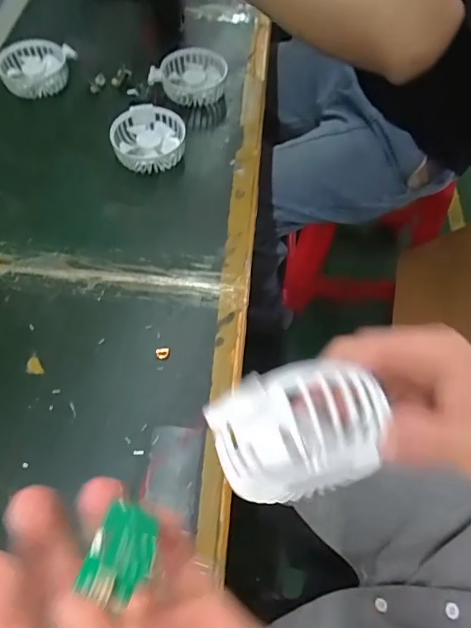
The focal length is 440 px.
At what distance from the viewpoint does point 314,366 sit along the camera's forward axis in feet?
0.65

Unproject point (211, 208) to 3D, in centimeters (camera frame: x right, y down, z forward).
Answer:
(-3.1, -13.6, 56.3)

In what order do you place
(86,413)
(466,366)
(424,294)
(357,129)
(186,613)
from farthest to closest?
(424,294), (357,129), (86,413), (466,366), (186,613)

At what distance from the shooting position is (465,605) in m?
0.35

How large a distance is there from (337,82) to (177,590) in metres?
0.84

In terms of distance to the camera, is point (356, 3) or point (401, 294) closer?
point (356, 3)

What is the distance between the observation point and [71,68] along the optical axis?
0.61 metres

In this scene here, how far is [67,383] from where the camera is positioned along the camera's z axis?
1.351 feet

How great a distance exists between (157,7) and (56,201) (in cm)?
36.4

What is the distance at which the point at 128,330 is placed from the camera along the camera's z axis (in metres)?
0.44

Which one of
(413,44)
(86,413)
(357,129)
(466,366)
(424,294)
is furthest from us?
(424,294)

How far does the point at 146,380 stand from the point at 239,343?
0.322 ft

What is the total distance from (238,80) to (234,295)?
364mm

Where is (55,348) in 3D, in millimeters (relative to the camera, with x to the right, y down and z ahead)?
(-176, 34, 429)

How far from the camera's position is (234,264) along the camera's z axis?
48.3cm

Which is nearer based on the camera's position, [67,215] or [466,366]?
[466,366]

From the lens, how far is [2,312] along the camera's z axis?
0.44 metres

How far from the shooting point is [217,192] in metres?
0.57

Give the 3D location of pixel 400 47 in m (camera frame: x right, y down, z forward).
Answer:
(0.187, -0.301, 0.496)

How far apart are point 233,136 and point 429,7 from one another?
9.94 inches

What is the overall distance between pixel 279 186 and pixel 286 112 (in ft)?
0.73

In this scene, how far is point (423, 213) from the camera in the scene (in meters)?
1.16

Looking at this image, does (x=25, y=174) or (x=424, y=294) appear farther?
(x=424, y=294)
